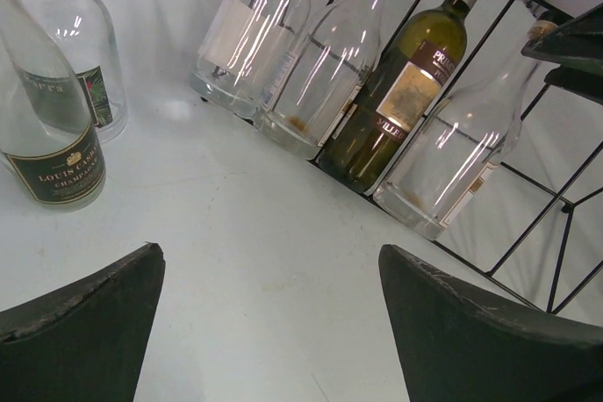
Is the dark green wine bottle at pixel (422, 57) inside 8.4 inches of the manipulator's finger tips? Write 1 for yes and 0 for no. 0
